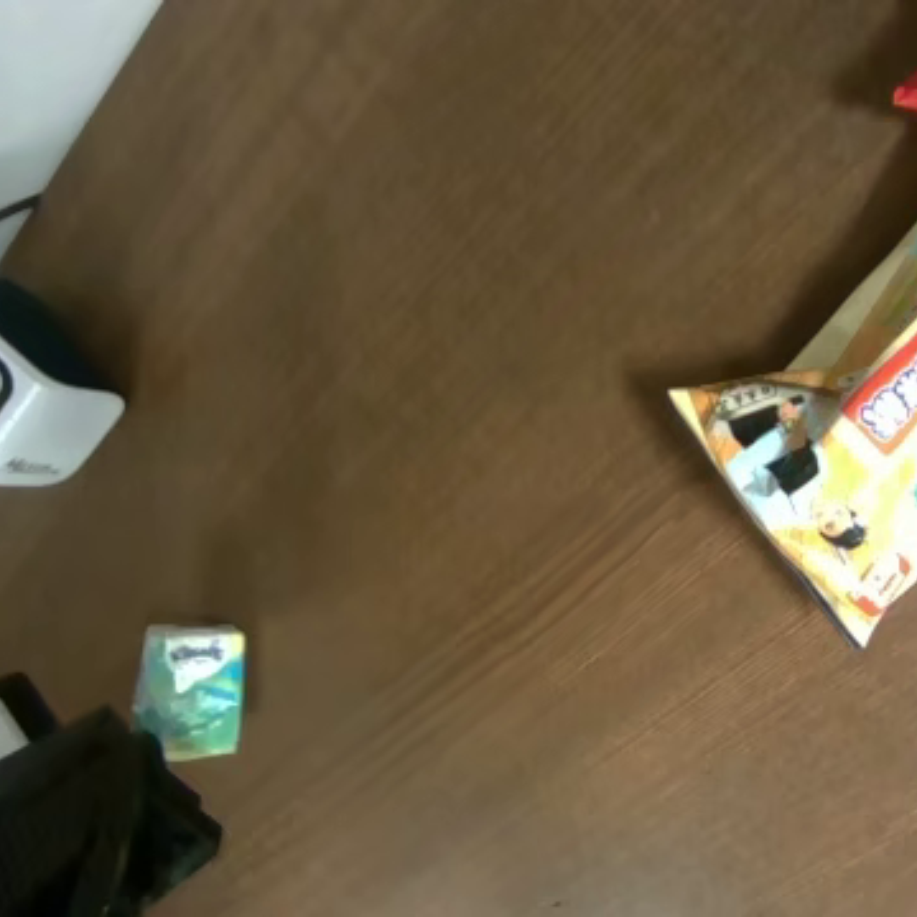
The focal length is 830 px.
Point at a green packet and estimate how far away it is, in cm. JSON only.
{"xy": [189, 686], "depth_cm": 48.2}
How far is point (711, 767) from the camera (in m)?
0.42
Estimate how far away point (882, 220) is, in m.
0.36
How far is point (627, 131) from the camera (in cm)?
39.6
